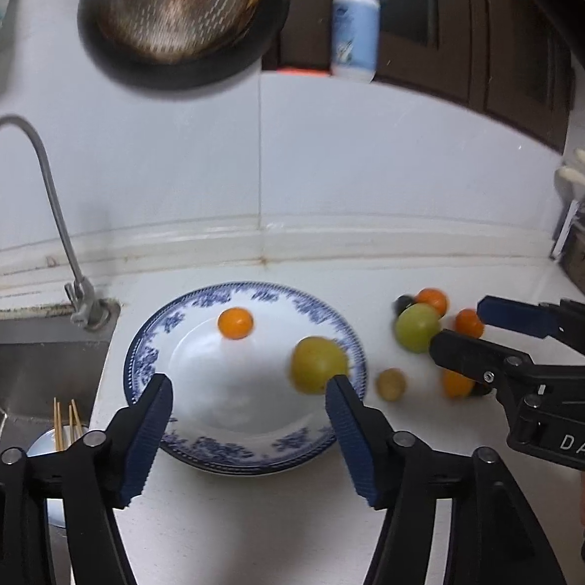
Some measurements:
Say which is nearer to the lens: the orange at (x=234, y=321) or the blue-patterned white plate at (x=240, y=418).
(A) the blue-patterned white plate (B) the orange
A
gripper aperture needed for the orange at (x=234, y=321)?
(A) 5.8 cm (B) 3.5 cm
B
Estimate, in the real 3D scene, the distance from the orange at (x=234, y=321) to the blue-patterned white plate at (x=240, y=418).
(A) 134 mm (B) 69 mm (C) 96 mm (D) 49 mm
C
